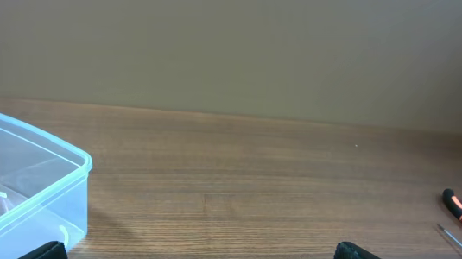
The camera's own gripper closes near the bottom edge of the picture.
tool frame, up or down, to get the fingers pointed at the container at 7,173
down
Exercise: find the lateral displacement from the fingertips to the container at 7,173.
left: 238 millimeters
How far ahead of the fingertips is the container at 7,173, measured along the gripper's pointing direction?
approximately 225 millimeters
